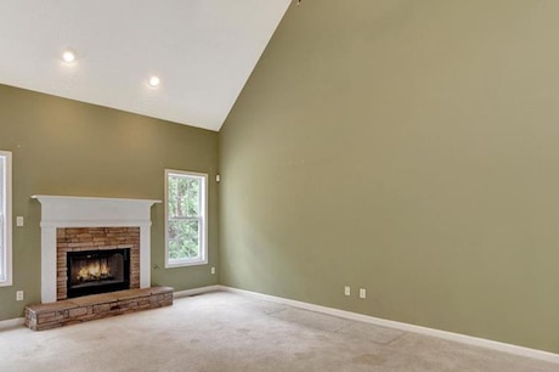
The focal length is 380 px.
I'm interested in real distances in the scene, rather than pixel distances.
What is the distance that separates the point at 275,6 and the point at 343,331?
4.43 meters

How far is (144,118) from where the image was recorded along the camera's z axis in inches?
232

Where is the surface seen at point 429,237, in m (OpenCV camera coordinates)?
(1.69, 0.60, 4.48)

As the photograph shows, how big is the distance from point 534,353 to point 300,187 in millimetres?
3242

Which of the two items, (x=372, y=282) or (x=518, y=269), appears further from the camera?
(x=372, y=282)

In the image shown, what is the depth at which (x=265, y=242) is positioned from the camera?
20.0 feet

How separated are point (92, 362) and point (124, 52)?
3.68 meters

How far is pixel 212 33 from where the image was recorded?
17.1 feet

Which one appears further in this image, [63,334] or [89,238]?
[89,238]

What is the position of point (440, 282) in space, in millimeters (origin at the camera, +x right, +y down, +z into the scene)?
(1781, 1087, 4386)

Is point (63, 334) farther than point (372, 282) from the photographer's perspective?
No

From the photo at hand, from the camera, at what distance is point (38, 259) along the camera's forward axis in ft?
15.1

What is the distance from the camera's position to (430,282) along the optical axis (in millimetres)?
4452

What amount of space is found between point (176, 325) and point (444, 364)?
2951 mm

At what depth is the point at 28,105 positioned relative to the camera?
4.62m

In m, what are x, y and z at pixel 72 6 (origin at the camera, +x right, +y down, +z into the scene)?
(-2.25, -1.94, 4.00)

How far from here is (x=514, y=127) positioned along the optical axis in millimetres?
3996

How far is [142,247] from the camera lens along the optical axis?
573 centimetres

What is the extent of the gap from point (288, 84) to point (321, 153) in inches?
48.9

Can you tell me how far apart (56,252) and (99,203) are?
2.79 ft

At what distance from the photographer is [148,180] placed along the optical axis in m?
5.92
